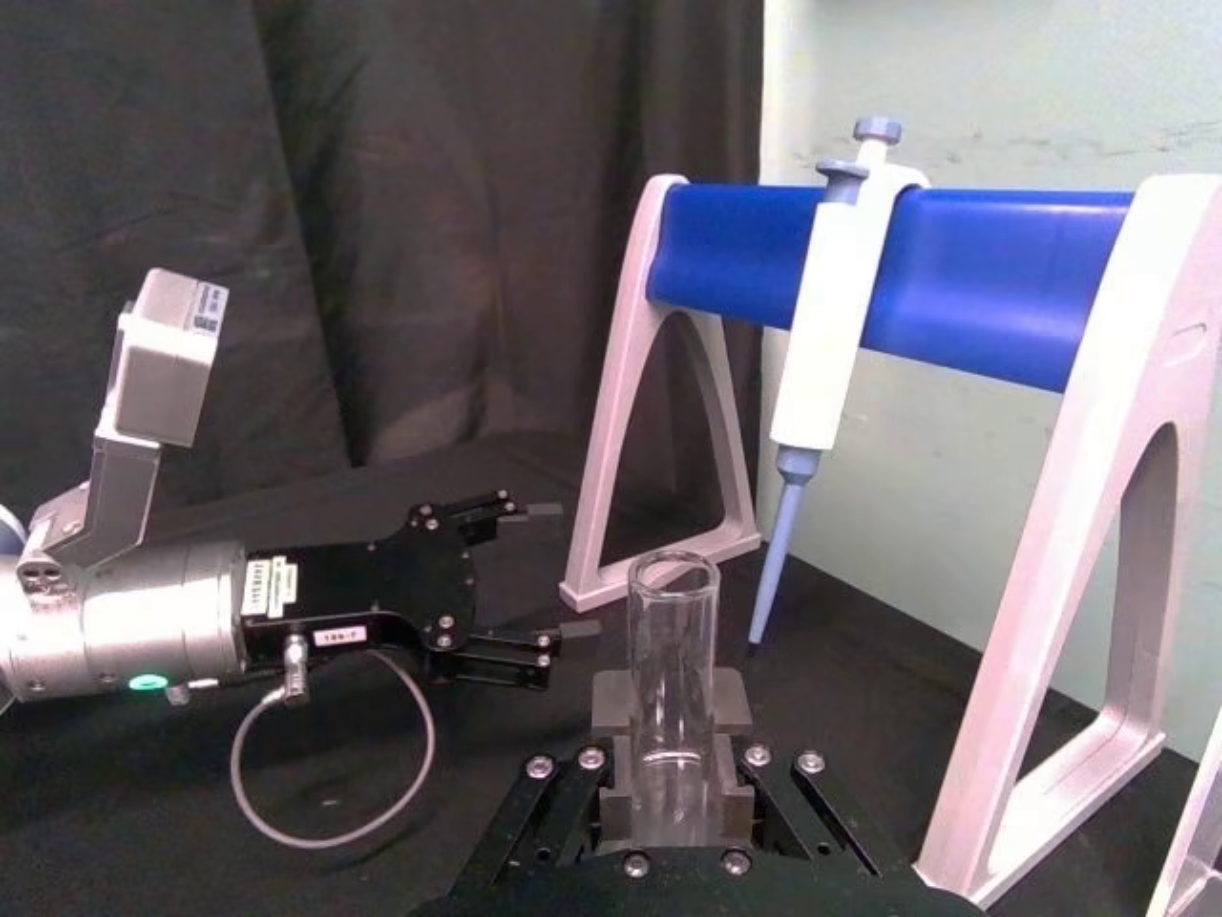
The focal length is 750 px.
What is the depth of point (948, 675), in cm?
45.2
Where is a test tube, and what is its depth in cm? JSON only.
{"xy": [673, 583], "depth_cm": 14.2}
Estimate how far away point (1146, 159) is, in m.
0.564
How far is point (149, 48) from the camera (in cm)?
56.5
